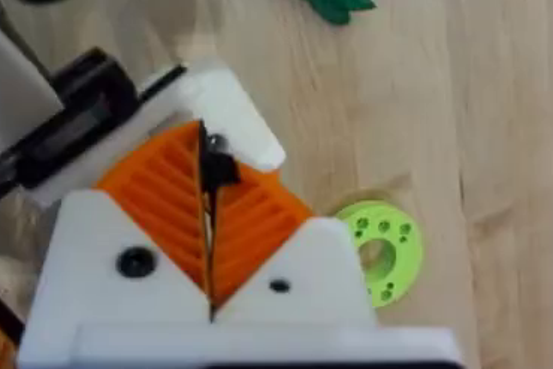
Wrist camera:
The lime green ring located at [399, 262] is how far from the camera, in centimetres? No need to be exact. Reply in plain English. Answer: The depth at the lime green ring located at [399, 262] is 43 centimetres.
